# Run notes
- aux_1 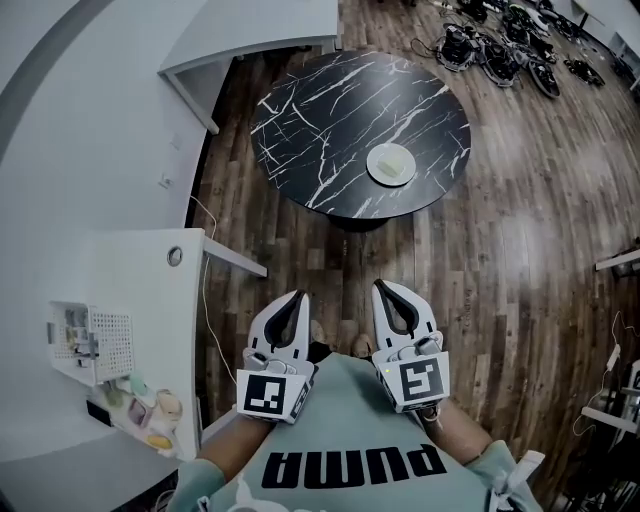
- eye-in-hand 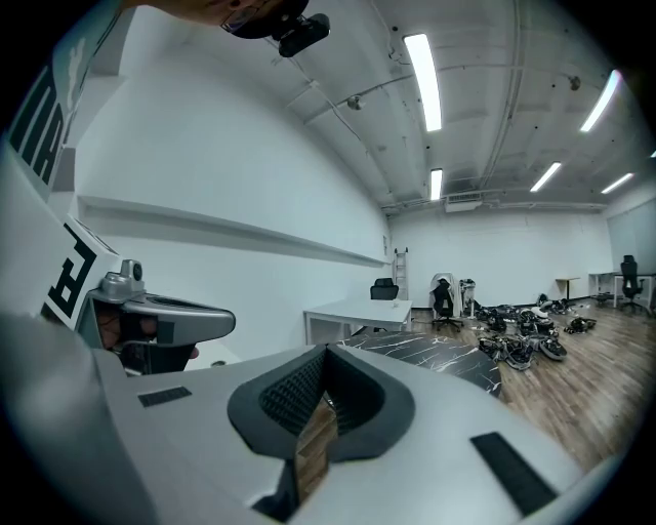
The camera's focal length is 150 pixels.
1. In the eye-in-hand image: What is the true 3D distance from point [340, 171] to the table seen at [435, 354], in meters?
2.61 m.
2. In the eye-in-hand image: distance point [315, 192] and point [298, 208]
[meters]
0.40 m.
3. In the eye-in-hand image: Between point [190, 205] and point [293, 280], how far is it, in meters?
1.08 m.
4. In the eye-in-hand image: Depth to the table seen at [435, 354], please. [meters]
0.59 m.
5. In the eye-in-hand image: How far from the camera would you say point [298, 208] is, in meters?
1.44 m.
